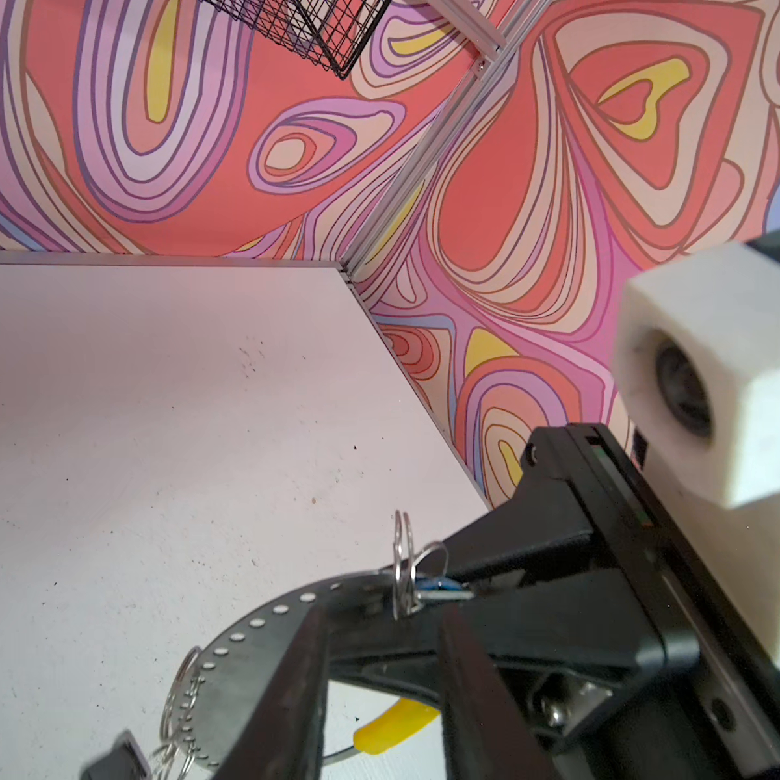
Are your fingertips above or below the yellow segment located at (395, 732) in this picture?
above
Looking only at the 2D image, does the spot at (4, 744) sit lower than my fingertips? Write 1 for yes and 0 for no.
1
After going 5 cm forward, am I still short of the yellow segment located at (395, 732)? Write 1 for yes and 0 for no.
0
